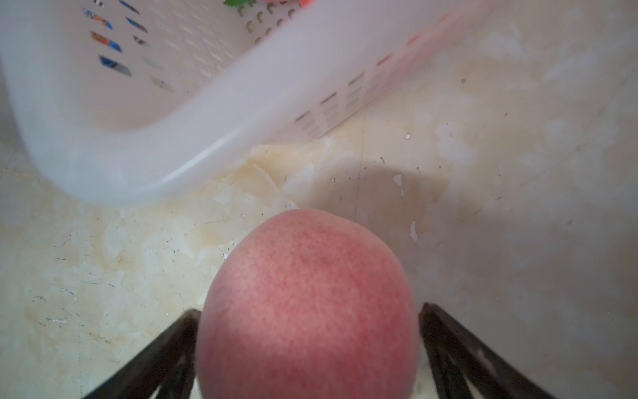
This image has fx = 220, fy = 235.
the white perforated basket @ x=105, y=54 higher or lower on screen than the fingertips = Higher.
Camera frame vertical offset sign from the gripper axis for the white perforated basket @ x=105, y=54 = Up.
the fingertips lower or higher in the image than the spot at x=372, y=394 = Higher.
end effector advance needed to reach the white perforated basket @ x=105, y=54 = 1.2 cm.
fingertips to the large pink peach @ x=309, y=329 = 4.1 cm.
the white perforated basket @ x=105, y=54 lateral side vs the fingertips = Left.
